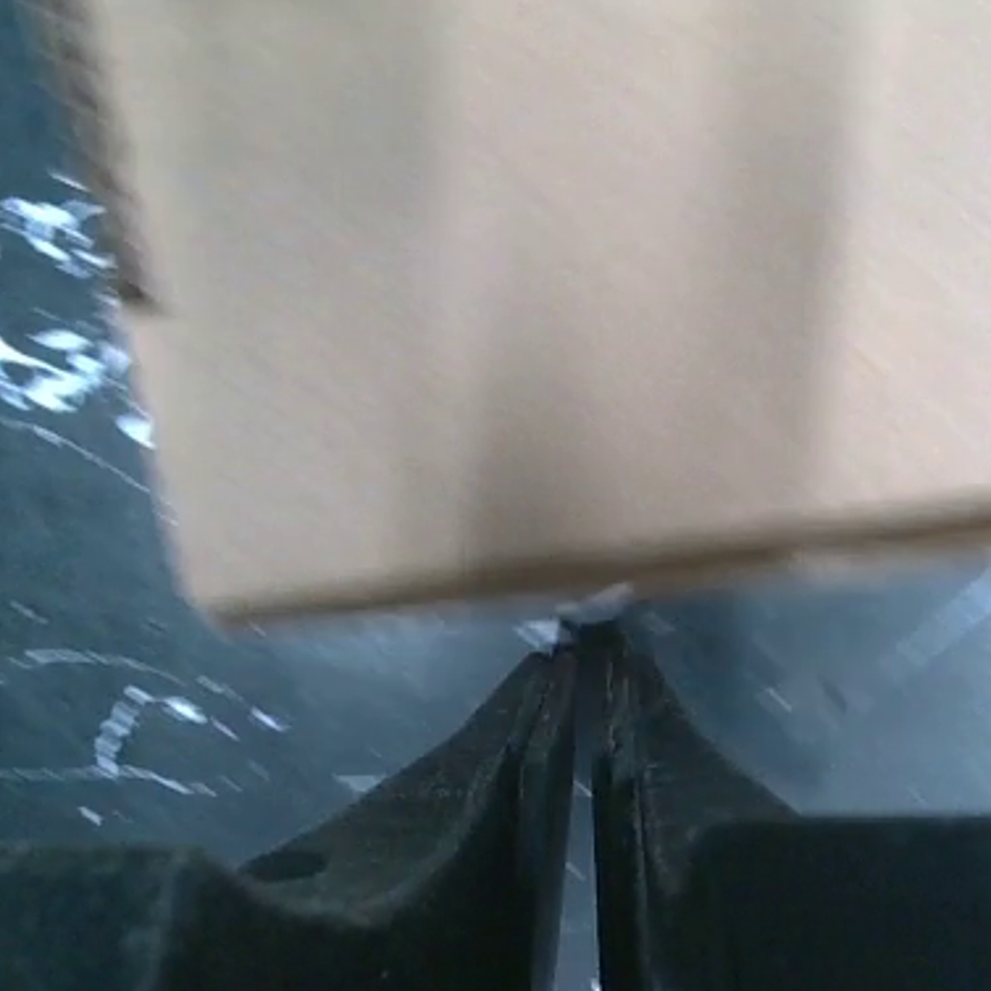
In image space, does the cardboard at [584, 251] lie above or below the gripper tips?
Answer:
above
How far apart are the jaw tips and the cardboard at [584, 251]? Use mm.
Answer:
72
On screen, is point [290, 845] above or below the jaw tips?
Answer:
below
